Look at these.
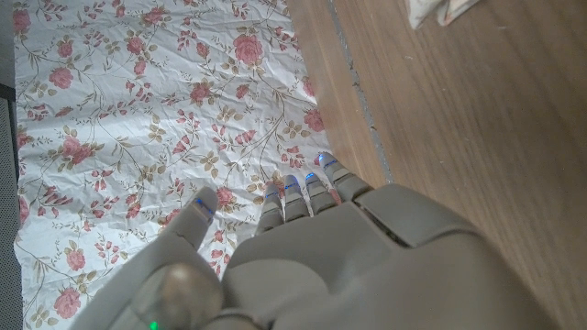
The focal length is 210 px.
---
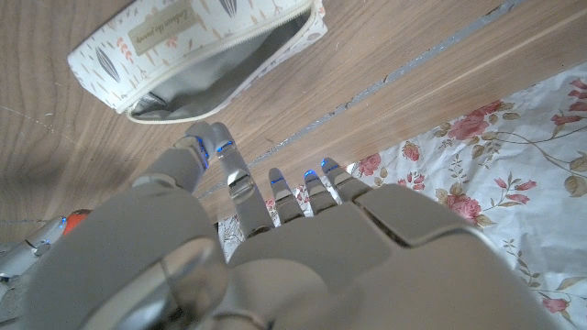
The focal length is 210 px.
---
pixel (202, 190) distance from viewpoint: 513 mm
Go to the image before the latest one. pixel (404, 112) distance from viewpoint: 193 mm
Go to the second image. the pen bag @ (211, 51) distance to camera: 140 mm
